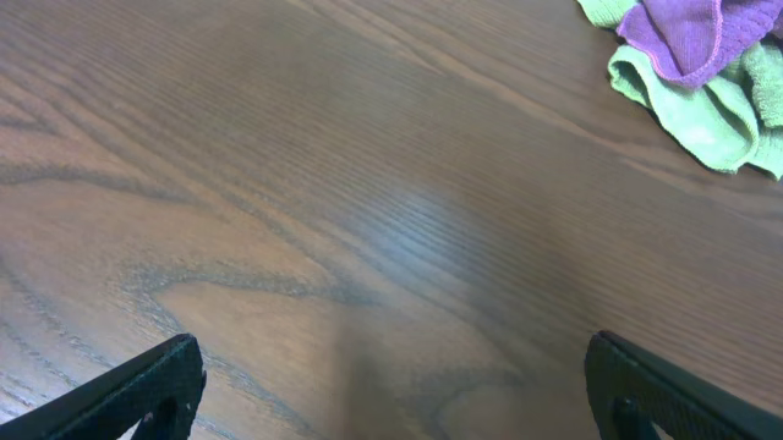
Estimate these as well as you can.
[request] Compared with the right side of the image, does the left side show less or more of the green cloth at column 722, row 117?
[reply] Less.
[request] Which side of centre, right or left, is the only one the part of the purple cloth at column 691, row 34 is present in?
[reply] Right.
